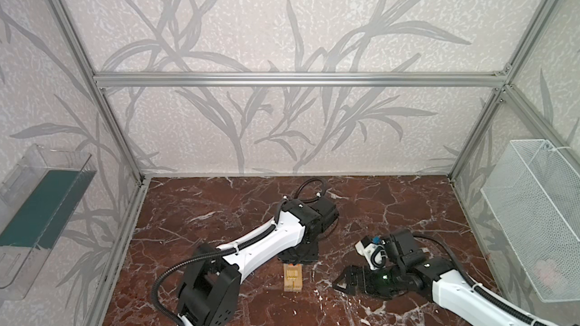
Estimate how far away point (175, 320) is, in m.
0.552
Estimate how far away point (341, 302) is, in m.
0.926
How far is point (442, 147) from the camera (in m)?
1.200
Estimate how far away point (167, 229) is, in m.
1.092
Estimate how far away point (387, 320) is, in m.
0.894
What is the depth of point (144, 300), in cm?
93.4
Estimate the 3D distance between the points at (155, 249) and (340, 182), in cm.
68.2
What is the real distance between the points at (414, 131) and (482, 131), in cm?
21.1
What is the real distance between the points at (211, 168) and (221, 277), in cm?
80.9
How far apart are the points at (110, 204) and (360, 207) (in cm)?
84.9
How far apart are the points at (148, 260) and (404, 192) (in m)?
0.902
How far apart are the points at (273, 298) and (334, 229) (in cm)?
29.0
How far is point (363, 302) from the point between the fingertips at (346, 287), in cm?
12.1
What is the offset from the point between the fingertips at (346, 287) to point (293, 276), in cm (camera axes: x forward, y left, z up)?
7.7, 13.4, 1.3
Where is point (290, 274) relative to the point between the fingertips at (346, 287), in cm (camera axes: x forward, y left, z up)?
7.7, 14.0, 1.8
